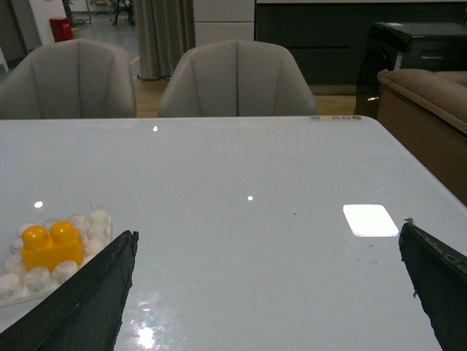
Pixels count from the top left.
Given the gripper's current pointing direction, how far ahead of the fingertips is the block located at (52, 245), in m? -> Roughly 0.200 meters.
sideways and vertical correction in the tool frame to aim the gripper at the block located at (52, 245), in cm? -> Go 21.8 centimeters left and 20.4 centimeters down.
